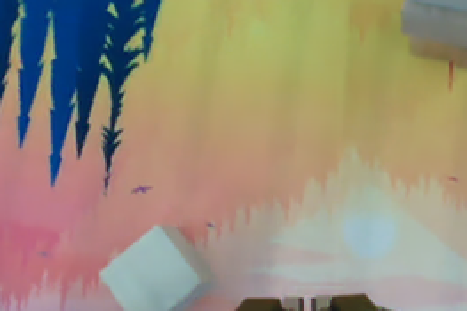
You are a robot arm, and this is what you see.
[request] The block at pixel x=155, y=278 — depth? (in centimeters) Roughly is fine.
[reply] Roughly 32 cm
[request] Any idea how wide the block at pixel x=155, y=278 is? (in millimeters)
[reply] Roughly 36 mm
